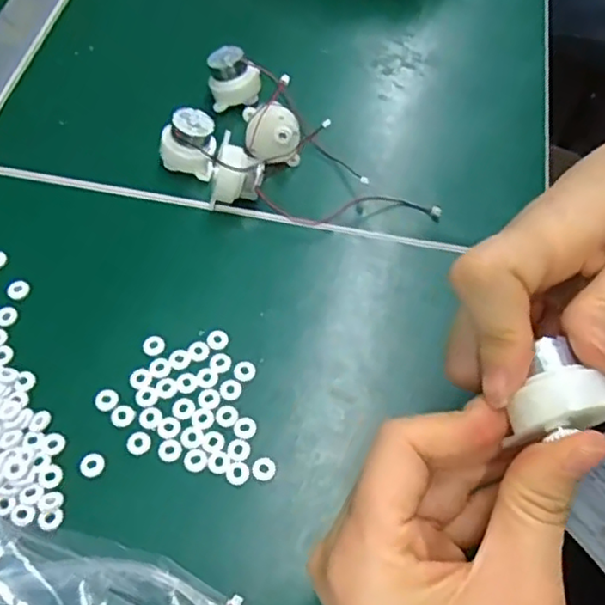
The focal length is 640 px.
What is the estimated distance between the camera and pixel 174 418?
1.005 ft

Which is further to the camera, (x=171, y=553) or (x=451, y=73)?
(x=451, y=73)

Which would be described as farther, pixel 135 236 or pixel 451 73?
pixel 451 73

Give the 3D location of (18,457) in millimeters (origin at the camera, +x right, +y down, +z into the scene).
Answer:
(-129, 71, 292)

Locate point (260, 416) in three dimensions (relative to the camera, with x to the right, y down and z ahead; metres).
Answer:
(-0.020, 0.055, 0.310)

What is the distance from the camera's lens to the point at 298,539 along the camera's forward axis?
279mm

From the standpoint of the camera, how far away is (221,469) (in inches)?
11.62

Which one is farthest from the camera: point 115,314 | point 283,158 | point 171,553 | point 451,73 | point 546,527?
point 451,73

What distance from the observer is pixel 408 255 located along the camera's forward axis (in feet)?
1.193

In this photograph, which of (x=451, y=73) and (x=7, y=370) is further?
(x=451, y=73)

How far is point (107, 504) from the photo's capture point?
0.285 m

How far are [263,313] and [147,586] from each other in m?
0.151

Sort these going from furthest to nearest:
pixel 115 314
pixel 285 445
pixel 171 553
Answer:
pixel 115 314 → pixel 285 445 → pixel 171 553

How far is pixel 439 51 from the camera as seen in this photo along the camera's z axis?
45.2cm

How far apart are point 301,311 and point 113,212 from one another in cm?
12.5

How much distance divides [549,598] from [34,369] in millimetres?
250

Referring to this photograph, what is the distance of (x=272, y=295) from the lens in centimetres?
34.9

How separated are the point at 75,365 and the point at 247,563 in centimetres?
13.0

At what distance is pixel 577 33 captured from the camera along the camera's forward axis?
73.3 centimetres

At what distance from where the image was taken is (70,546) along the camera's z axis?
0.275 metres

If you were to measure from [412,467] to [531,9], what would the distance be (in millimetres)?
419

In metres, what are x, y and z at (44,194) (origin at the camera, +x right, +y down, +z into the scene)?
(-0.151, -0.063, 0.375)

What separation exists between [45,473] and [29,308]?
0.302 ft
